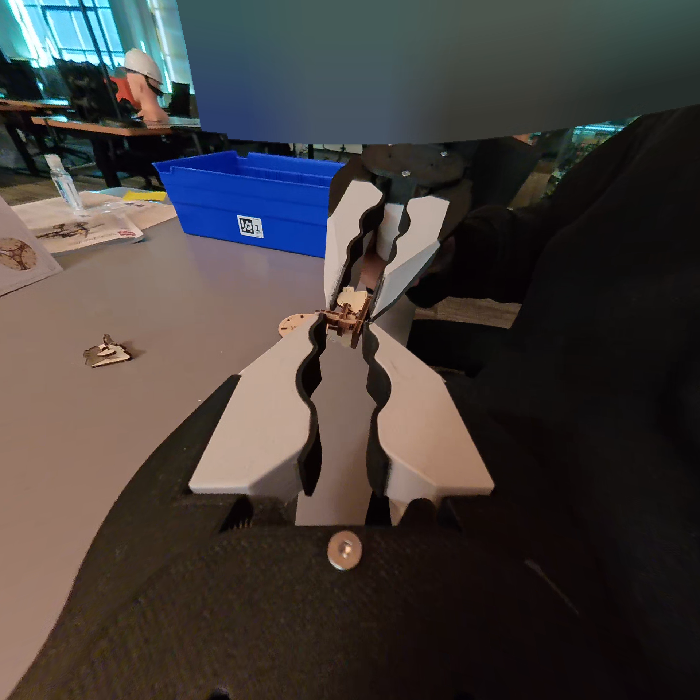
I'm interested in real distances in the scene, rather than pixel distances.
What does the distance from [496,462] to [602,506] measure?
0.111 metres

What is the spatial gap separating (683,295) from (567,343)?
0.303ft

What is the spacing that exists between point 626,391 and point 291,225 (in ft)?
1.371

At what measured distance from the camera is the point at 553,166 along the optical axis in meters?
3.754

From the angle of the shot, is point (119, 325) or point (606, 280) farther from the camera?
point (119, 325)

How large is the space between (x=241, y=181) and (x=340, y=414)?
1.192ft

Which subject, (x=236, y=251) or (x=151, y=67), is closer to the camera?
(x=236, y=251)

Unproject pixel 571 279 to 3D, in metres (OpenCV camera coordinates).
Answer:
(0.112, -0.036, 0.149)

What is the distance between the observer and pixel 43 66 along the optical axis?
4.042 meters

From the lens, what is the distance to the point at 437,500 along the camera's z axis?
6.3 cm

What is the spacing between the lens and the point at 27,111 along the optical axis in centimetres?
292.5

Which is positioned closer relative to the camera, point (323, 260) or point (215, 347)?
point (215, 347)

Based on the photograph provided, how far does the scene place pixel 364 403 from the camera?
24.2 cm

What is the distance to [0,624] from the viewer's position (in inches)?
5.11

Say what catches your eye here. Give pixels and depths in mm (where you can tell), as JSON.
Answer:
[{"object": "blue bin", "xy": [242, 197], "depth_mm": 423}, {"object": "wooden disc", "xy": [290, 323]}, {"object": "grey table", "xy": [170, 303], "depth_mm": 336}]

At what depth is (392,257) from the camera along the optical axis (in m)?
0.166

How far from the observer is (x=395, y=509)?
17.0 cm

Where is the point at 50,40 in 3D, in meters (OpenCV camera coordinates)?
(-4.737, -4.892, 4.639)
